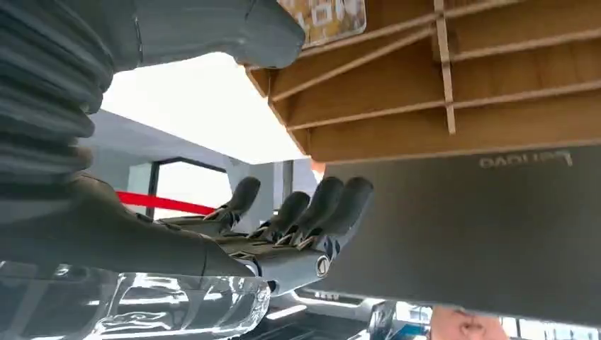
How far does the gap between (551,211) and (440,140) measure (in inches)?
4.19

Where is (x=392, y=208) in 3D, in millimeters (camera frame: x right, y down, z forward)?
(81, 32, 267)

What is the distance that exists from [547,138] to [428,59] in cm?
7.5

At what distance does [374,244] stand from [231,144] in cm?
45.5

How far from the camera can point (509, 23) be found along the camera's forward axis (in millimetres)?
133

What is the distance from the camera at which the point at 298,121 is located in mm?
201

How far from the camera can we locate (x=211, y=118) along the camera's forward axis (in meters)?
0.505

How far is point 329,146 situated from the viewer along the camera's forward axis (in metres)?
0.216

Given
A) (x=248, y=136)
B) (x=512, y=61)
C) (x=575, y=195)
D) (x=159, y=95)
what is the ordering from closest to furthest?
(x=512, y=61)
(x=575, y=195)
(x=159, y=95)
(x=248, y=136)

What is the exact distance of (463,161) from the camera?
0.262 metres

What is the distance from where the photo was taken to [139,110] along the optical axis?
0.475m

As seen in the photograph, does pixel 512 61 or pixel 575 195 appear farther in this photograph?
pixel 575 195

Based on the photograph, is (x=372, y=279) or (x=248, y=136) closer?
(x=372, y=279)

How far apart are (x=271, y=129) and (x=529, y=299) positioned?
0.441 meters

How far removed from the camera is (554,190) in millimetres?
218

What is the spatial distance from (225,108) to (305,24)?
35.3 cm

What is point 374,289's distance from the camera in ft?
0.780

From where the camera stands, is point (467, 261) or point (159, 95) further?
point (159, 95)

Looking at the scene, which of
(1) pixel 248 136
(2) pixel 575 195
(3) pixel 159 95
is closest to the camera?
(2) pixel 575 195

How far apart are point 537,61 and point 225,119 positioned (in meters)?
0.436

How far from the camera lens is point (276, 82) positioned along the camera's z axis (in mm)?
184

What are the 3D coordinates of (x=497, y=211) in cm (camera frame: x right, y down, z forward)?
(14.8, 2.9, 22.8)

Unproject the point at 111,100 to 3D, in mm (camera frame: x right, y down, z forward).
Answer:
(-274, -104, 442)
